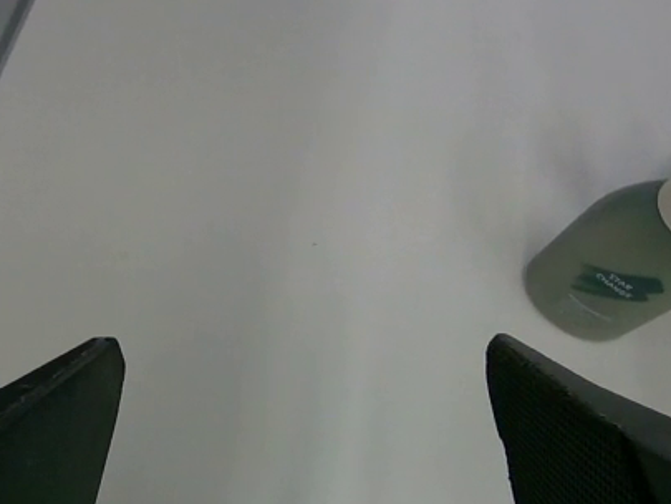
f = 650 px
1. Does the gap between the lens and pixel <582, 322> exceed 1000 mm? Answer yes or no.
no
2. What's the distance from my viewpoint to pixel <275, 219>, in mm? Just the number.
486
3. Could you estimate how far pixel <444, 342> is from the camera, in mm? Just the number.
469
